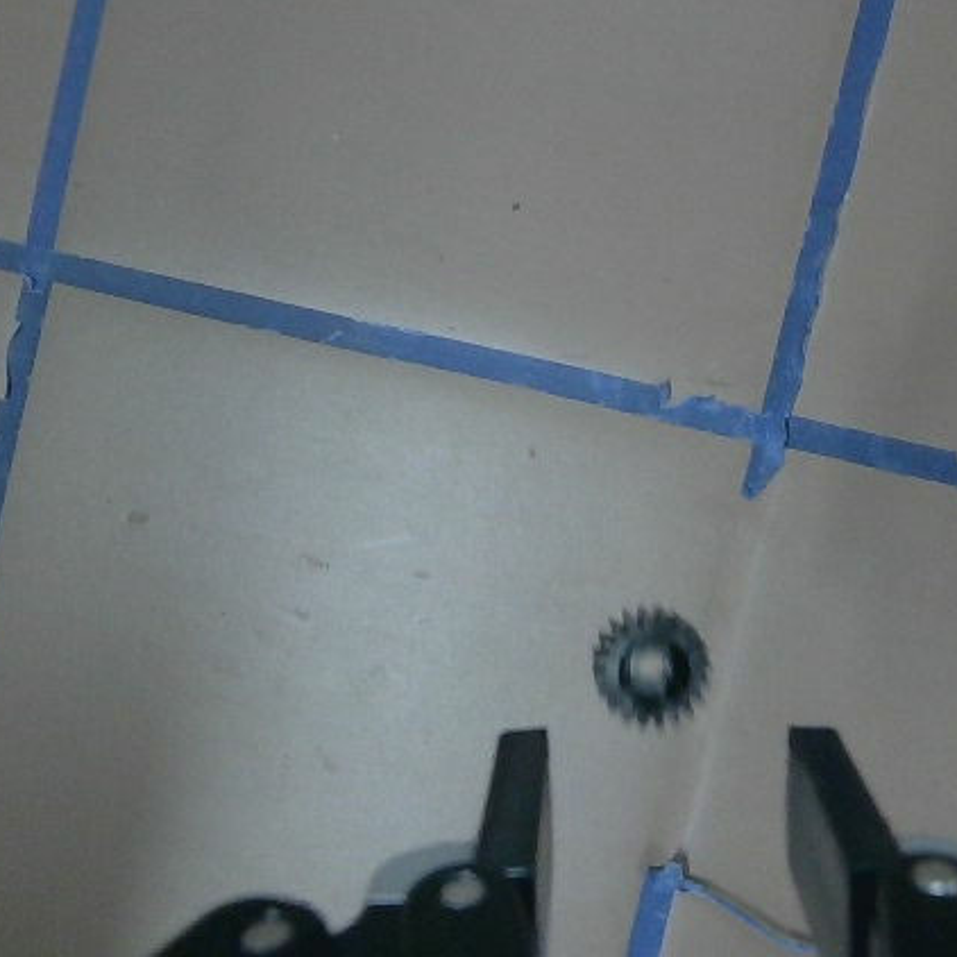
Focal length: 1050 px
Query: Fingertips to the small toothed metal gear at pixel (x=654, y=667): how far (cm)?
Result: 16.8
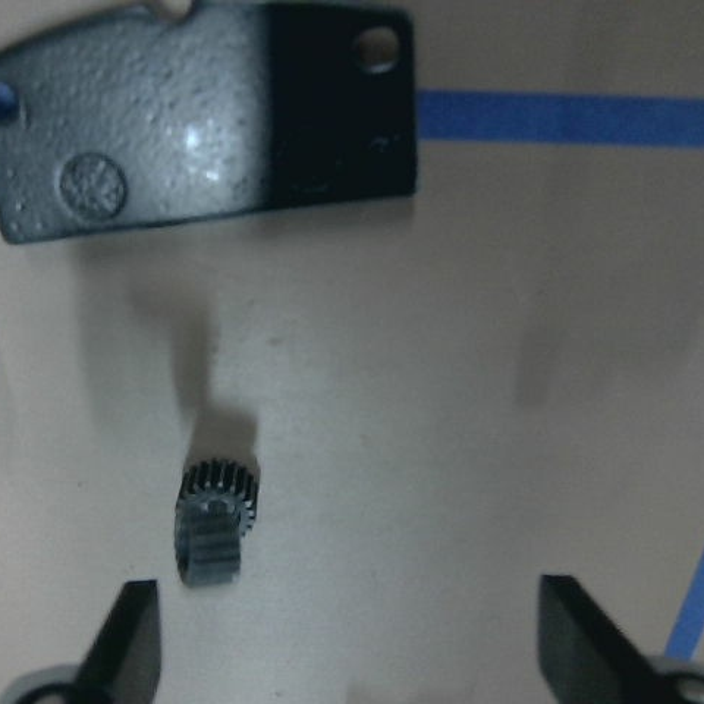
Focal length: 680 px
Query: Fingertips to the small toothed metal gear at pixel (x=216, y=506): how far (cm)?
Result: 4.2
